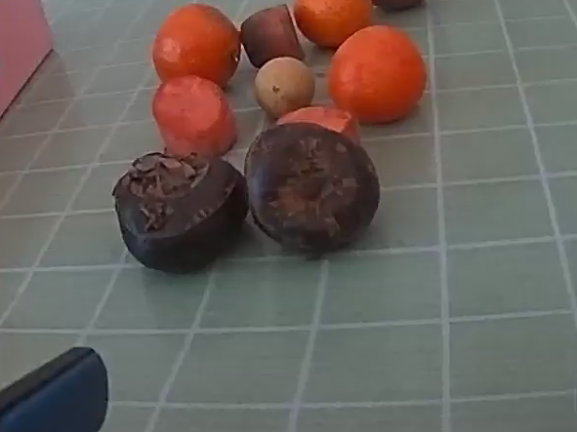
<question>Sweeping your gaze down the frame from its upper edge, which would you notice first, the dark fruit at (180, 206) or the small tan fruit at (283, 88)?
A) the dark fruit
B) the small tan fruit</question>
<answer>B</answer>
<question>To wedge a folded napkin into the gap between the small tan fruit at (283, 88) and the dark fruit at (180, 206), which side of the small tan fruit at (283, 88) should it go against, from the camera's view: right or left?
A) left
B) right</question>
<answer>A</answer>
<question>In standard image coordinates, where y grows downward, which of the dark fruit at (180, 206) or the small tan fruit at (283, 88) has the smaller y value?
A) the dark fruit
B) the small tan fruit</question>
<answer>B</answer>
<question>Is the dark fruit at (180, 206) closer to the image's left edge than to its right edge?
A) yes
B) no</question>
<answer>A</answer>
